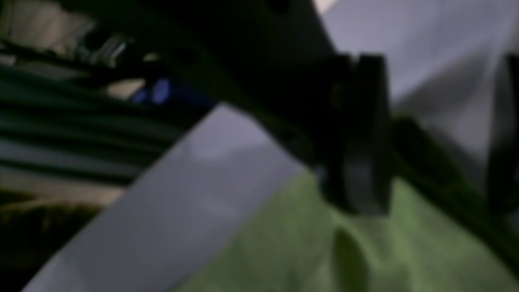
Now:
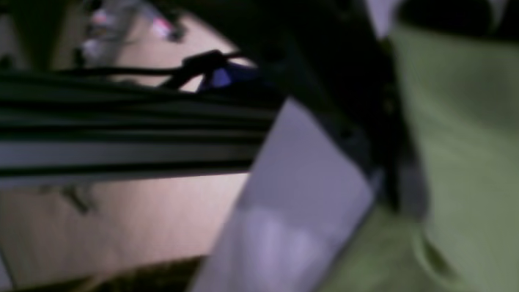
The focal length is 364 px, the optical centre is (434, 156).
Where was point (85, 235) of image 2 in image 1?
hidden
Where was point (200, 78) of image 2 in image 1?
[138, 83]
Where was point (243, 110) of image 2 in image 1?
[163, 128]
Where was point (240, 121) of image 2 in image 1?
[150, 140]
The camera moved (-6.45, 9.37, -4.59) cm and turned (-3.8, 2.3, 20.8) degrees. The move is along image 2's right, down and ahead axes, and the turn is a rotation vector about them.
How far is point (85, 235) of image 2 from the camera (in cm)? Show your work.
Same point in image 1: hidden, so can't triangulate
Depth ~ 161.1 cm
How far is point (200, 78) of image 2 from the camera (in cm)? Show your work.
Same point in image 1: (138, 83)
Lens distortion: too large to triangulate
Depth ~ 41.5 cm
